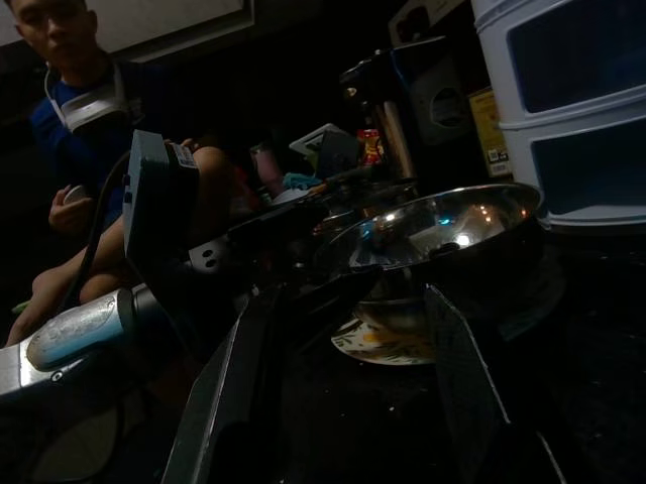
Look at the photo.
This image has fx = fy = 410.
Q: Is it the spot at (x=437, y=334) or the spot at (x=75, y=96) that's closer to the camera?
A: spot at (x=437, y=334)
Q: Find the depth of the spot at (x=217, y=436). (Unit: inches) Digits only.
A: 2.5
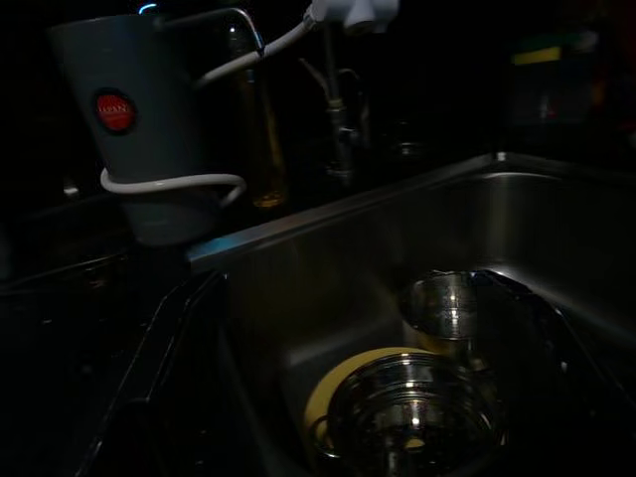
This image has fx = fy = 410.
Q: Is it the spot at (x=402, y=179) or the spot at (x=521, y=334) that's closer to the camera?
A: spot at (x=521, y=334)
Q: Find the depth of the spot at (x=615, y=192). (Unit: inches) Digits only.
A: 19.1
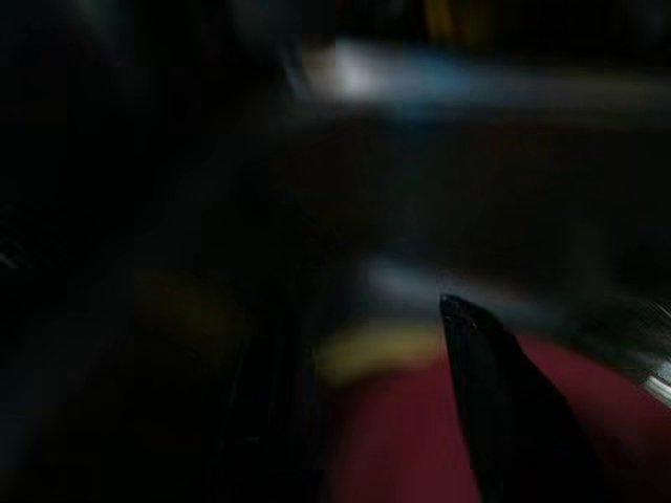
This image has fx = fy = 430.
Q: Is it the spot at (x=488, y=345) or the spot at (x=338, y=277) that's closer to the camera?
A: spot at (x=488, y=345)
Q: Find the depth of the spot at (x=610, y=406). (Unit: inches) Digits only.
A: 10.7
